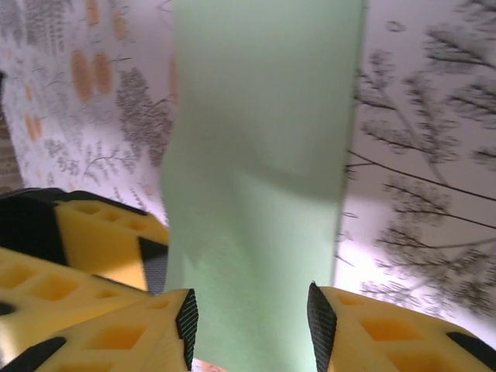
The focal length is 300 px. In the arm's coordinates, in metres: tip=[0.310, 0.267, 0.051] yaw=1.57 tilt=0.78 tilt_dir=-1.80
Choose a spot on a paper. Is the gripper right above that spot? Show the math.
Paper: pixel (263, 155)
Spot straight below the gripper: (322, 253)
Offset right in the picture ≈ -0.030 m
Offset up in the picture ≈ 0.037 m
Picture right, in the arm's axes = (cos(yaw), sin(yaw)) = (cos(1.57), sin(1.57)) = (0.001, 1.000)
Picture up, in the arm's axes = (-sin(yaw), cos(yaw)) = (-1.000, 0.001)
Move = offset right × picture right + offset up × picture up = -0.030 × (0.001, 1.000) + 0.037 × (-1.000, 0.001) = (-0.037, -0.030) m
Target = tip + move = (0.310, 0.267) + (-0.037, -0.030) = (0.273, 0.237) m
Distance to move = √((-0.037)² + (-0.030)²) = 0.048 m
Lined up (within 0.02 m)? 0.048 ≥ 0.02, so no
